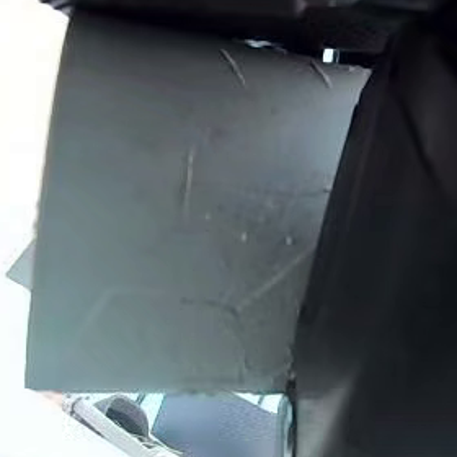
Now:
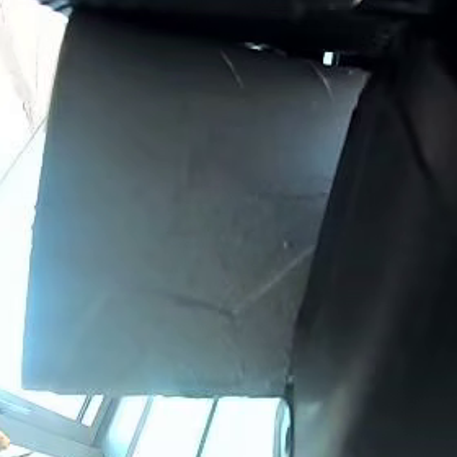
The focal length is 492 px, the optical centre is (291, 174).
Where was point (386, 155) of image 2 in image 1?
on the gripper
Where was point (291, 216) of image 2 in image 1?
moved
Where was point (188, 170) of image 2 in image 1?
moved
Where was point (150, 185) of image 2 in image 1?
moved
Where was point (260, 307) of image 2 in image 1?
moved
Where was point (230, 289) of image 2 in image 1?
moved
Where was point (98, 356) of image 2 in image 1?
moved
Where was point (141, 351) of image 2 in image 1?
moved
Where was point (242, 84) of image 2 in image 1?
moved
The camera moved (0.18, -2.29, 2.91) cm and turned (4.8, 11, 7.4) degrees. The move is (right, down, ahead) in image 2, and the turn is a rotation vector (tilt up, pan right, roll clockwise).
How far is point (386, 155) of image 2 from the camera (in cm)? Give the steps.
In image 1: it moves with the camera, so can't triangulate
Depth by eye ≈ 5.5 cm
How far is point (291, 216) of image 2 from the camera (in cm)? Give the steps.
In image 1: it moved, so can't triangulate
Depth by eye ≈ 7.6 cm
